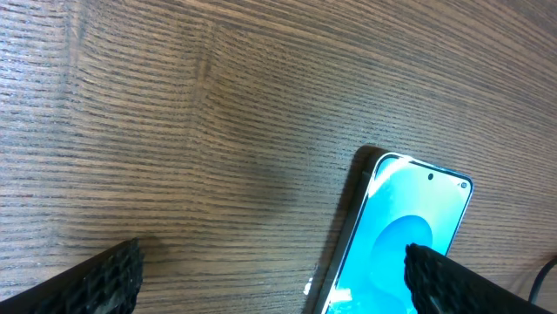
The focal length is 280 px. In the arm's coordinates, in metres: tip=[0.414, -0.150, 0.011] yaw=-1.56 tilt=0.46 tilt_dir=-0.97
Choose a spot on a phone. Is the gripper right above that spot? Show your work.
Phone: pixel (411, 200)
Where the gripper would land: (255, 229)
Offset right in the picture ≈ 0.076 m
Offset up in the picture ≈ 0.005 m
Picture right, in the arm's axes = (cos(yaw), sin(yaw)) = (cos(-1.56), sin(-1.56)) = (0.011, -1.000)
Picture up, in the arm's axes = (-sin(yaw), cos(yaw)) = (1.000, 0.011)
Move = offset right × picture right + offset up × picture up = 0.076 × (0.011, -1.000) + 0.005 × (1.000, 0.011) = (0.006, -0.076) m
Goal = tip + move = (0.414, -0.150) + (0.006, -0.076) = (0.420, -0.226) m
Distance to move = √(0.006² + (-0.076)²) = 0.076 m
Lined up (within 0.02 m)? 0.076 ≥ 0.02, so no
